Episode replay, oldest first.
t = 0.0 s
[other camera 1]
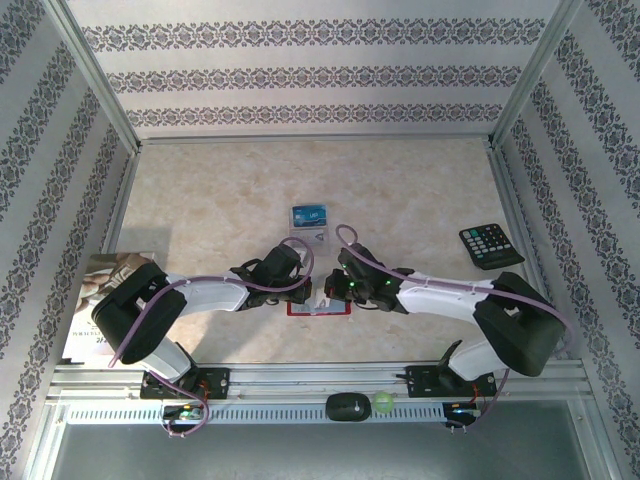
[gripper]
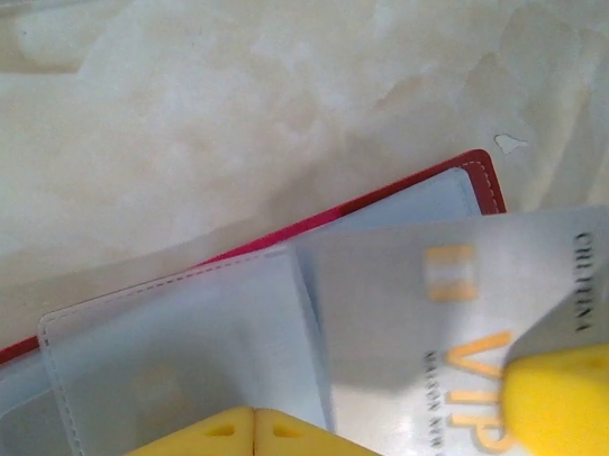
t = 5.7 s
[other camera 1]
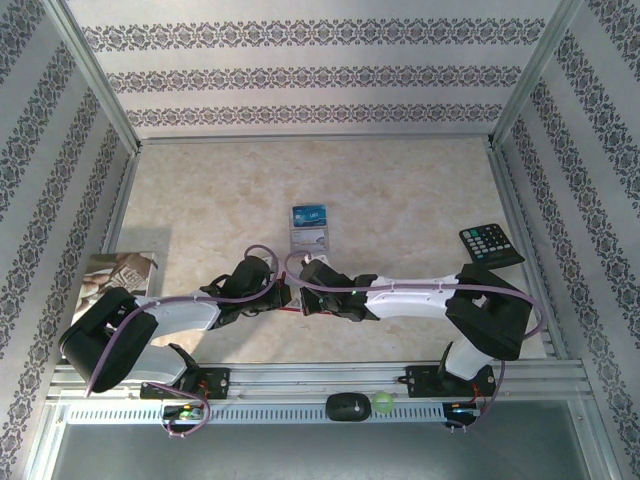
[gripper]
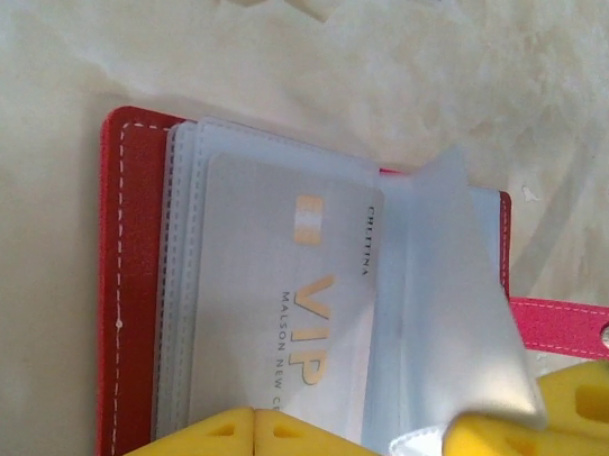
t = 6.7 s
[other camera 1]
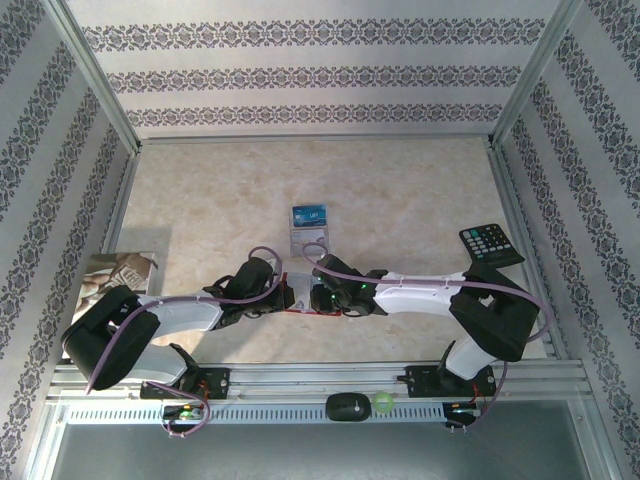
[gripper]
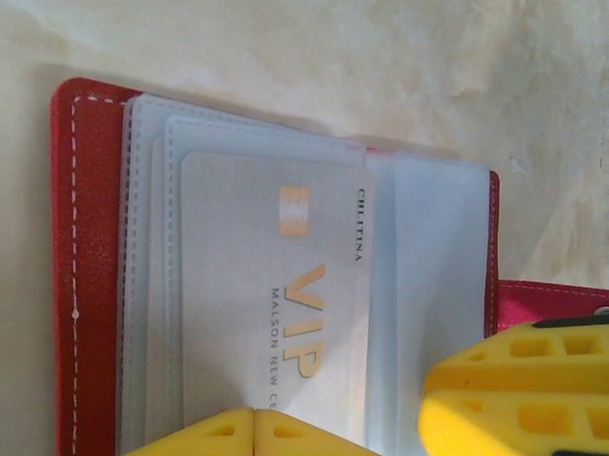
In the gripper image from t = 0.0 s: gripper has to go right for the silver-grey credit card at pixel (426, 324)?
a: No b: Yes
b: Yes
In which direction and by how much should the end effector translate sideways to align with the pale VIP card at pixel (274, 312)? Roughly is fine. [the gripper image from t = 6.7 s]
right 4 millimetres
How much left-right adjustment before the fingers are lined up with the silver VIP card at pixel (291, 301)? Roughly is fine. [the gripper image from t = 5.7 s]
right 8 millimetres
